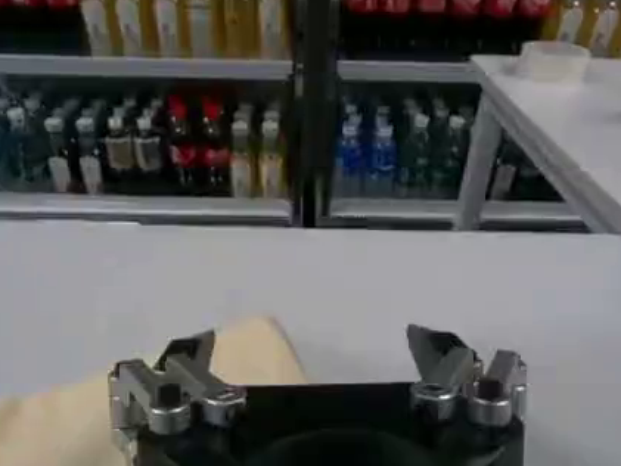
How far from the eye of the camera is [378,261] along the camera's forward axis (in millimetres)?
347

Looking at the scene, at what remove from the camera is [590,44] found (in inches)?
40.60

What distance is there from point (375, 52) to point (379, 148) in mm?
206

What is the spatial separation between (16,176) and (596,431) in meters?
1.26

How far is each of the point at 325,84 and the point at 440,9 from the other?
28.7cm

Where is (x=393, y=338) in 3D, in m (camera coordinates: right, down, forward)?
(0.048, 0.061, 0.285)

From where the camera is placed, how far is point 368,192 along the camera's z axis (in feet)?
3.86

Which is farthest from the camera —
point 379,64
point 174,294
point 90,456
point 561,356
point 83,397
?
point 379,64

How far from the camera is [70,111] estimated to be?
3.820 feet

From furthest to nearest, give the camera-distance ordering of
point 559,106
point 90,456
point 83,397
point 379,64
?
point 379,64
point 559,106
point 83,397
point 90,456

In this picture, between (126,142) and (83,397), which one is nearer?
(83,397)

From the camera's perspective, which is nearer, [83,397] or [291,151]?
[83,397]

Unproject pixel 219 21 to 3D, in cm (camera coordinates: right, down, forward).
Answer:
(-18.9, -43.6, 100.8)

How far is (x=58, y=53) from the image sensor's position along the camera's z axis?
102.2cm

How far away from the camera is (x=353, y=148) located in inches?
43.83

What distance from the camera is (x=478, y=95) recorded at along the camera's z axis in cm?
122.6

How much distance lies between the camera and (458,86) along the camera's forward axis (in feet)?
4.00

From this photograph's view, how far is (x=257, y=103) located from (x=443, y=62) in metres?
0.46

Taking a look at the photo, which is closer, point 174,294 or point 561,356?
point 561,356

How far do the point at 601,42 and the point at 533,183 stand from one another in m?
0.32

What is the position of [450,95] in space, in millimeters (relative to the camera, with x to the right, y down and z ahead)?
(348, -342, 1223)

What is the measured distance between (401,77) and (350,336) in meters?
0.86

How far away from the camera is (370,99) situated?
123.8 cm
